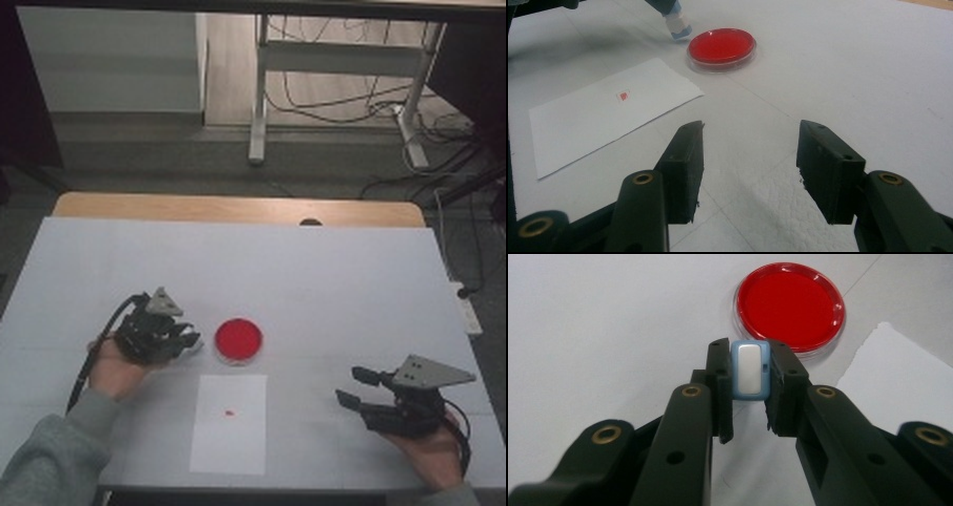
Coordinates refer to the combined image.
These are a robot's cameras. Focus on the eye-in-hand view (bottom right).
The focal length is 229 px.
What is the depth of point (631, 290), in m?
0.177
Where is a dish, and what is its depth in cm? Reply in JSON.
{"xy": [791, 304], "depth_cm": 16.1}
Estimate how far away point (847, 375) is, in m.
0.156
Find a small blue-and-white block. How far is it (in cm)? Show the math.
Position in the image: (750, 369)
Edge pixels: (751, 340), (751, 400)
Span in pixels = 400 - 340 = 60 px
Physical span ≈ 2.7 cm
Depth = focal length · physical span / span in pixels = 229 · 2.7 / 60 = 10.3 cm
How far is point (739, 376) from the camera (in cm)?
10.3
